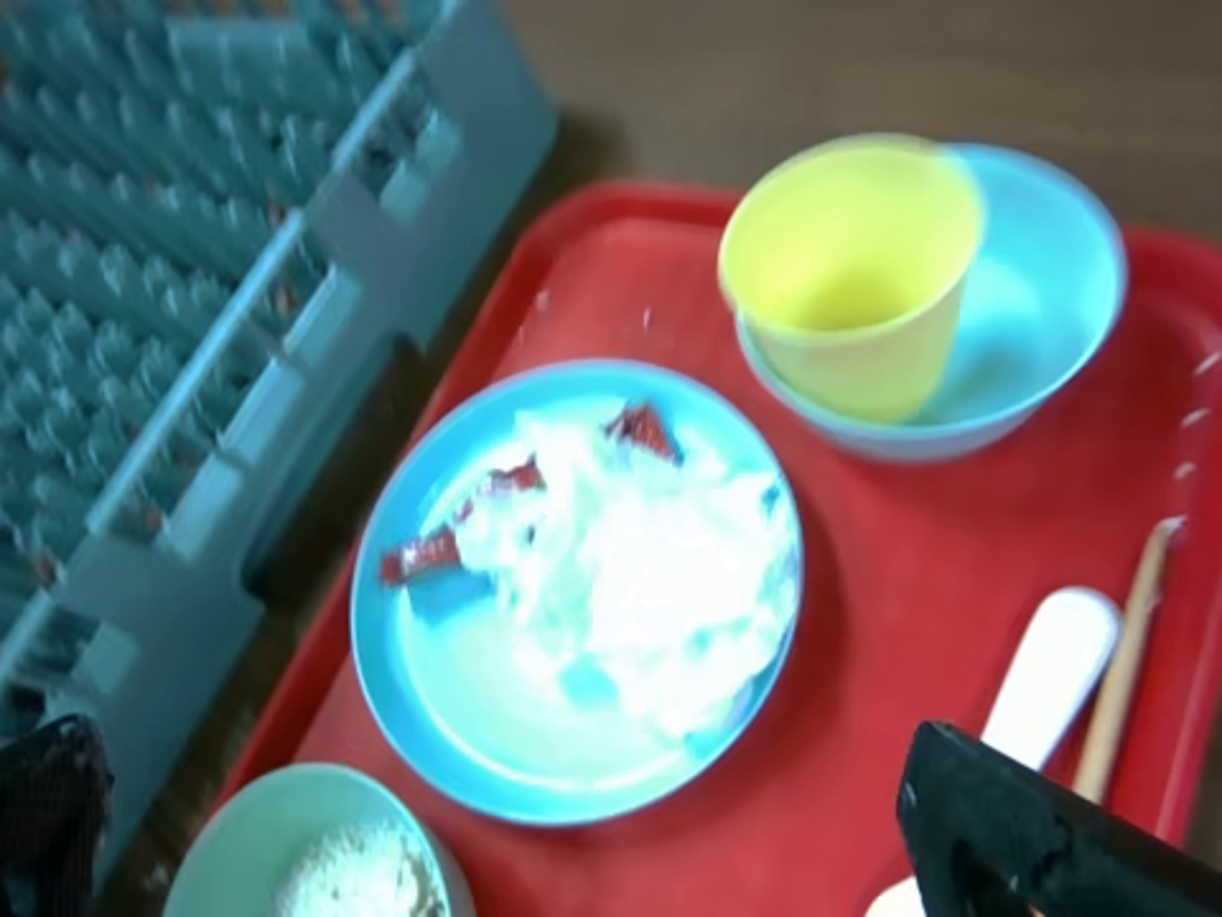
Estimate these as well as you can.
[request] How wide is the yellow cup at (859, 225), so I know how far to open the claw? (in mm) Tell me briefly.
[reply] roughly 74 mm
[request] how far is the bowl at (1047, 281) from the yellow cup at (859, 225) in real life
(in mm) Tell me briefly.
[reply] Around 77 mm.
